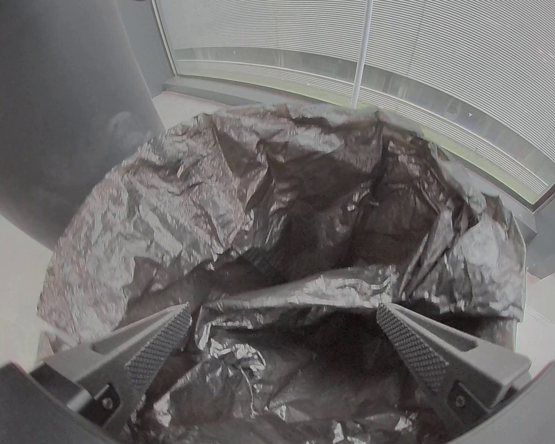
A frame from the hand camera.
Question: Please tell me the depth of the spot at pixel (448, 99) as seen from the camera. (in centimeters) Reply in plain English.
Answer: The camera is separated from the spot at pixel (448, 99) by 28.8 centimeters.

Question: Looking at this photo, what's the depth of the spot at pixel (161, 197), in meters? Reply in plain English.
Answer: Along the camera's viewing axis, the spot at pixel (161, 197) is 0.115 meters out.

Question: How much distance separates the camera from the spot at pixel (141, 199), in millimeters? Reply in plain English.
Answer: The camera sees the spot at pixel (141, 199) at a depth of 109 millimeters.

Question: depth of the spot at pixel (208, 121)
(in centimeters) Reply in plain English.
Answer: Measured from the camera, the spot at pixel (208, 121) is 12.4 centimeters away.

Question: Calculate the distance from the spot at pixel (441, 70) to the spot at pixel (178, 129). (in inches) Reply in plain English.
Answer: Straight-line distance, the spot at pixel (441, 70) to the spot at pixel (178, 129): 19.0 inches.

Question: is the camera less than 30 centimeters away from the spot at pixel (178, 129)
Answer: yes

